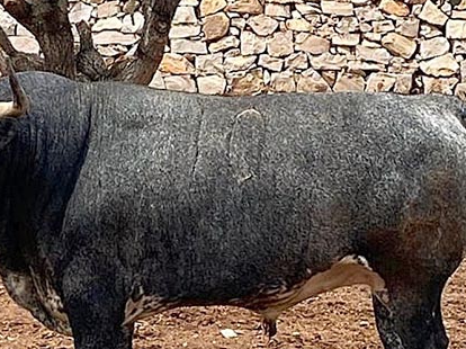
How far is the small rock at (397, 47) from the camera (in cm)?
1482.8
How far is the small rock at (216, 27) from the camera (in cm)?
1472.7
